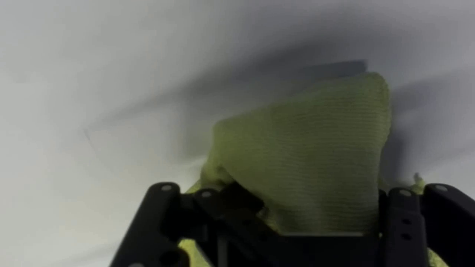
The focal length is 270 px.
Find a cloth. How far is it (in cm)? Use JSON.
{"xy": [295, 148], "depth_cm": 13.0}
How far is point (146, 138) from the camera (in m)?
0.162
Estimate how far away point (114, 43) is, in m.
0.145
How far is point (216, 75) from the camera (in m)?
0.146
